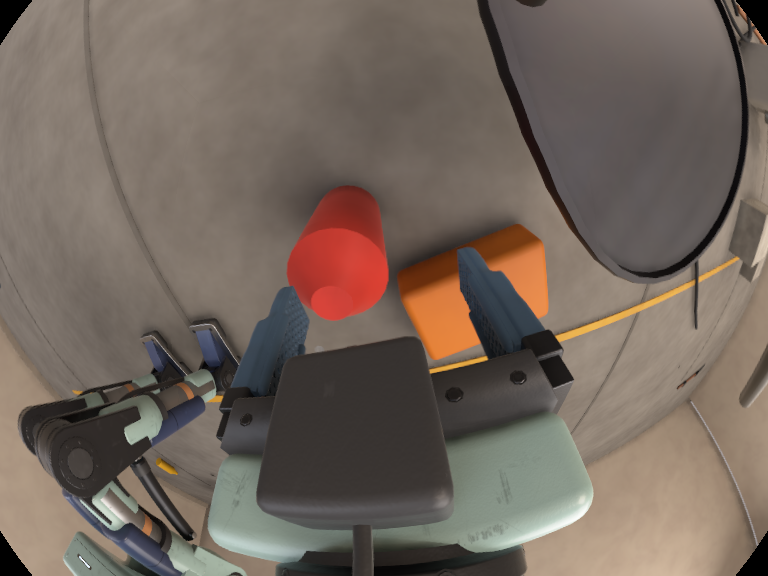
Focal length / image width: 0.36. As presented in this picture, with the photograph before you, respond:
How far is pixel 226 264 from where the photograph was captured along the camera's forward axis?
1.328 feet

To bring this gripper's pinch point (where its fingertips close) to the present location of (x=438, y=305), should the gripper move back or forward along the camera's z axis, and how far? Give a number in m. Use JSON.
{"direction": "forward", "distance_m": 0.214}

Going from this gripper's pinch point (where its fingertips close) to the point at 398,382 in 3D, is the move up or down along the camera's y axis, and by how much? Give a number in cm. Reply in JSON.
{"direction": "down", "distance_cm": 1.7}

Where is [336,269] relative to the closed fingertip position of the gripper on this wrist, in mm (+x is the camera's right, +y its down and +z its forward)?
(-32, -13, 42)

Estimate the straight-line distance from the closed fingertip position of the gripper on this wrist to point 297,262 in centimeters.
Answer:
9.0

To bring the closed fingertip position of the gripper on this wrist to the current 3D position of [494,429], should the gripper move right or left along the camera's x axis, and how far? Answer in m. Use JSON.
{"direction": "right", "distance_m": 0.029}

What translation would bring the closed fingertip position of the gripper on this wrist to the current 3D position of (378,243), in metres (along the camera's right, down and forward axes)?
(-0.001, -0.038, 0.074)

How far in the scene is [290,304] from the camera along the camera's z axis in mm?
144

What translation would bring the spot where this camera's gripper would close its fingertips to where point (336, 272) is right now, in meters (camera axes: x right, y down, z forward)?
(-0.031, -0.011, 0.040)

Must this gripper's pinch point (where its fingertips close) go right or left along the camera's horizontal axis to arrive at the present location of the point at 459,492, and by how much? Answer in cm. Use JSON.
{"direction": "right", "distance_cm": 1.9}

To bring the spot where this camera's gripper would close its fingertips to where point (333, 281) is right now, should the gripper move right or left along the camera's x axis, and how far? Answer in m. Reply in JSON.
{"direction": "left", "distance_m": 0.033}

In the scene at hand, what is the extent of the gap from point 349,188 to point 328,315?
19.8cm

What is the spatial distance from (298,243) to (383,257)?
72 mm

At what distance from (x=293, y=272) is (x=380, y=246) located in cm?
7.7

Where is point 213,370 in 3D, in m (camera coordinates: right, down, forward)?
(-0.333, 0.161, 0.446)

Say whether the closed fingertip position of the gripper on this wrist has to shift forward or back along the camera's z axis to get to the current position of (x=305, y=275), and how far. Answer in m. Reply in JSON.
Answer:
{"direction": "forward", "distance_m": 0.049}

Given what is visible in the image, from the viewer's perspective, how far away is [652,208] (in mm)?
130

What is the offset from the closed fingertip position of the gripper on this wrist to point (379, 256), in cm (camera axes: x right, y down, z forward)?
(0.0, -2.5, 6.6)

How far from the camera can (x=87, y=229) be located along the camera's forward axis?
1.066ft

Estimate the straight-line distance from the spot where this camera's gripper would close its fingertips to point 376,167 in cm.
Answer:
24.4
